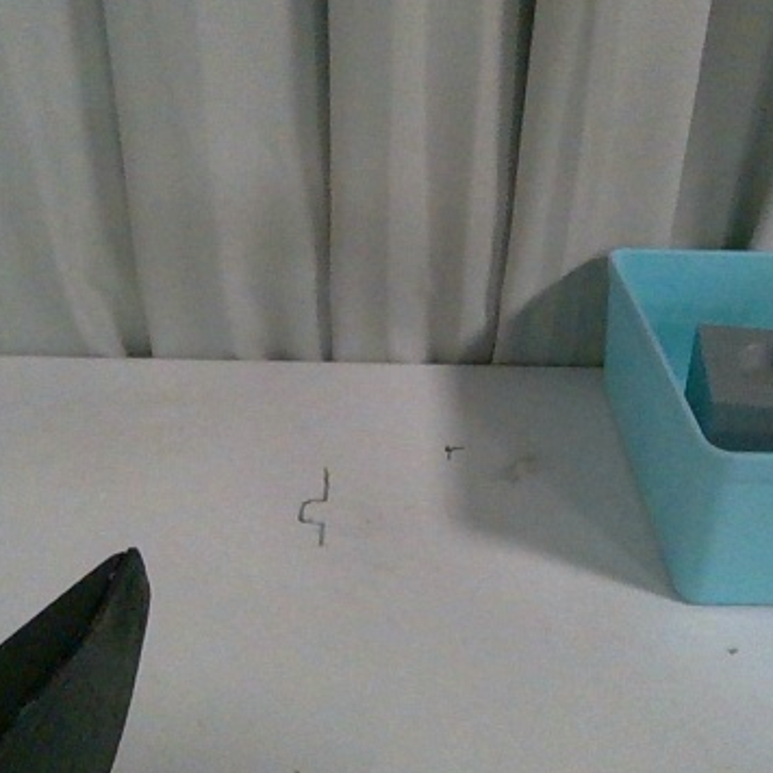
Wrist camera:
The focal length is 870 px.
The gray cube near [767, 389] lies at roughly 475 mm from the camera.
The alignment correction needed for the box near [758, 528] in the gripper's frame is 162 mm to the right and 200 mm down.
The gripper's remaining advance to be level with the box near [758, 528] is 246 mm.
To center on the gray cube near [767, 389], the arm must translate right.
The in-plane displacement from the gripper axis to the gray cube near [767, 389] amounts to 192 mm to the right and 173 mm down.
